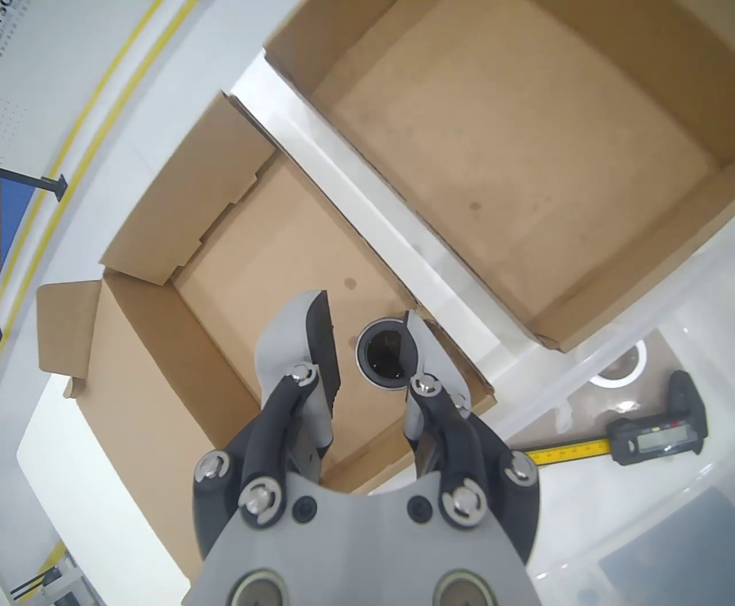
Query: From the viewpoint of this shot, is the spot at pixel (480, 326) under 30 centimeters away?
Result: Yes.
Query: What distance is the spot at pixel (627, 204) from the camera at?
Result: 20.2 centimeters.
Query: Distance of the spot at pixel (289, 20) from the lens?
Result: 20.1 centimeters.
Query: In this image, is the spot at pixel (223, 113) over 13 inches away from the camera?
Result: No.
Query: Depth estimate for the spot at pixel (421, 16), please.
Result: 23.3 centimeters.
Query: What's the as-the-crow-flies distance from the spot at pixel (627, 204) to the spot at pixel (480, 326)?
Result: 14.9 centimeters.
